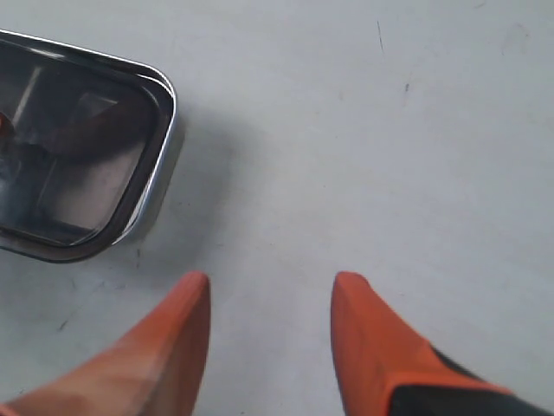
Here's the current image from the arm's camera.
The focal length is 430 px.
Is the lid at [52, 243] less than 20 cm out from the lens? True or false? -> false
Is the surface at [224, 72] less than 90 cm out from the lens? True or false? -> true
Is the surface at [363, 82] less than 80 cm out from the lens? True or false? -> true
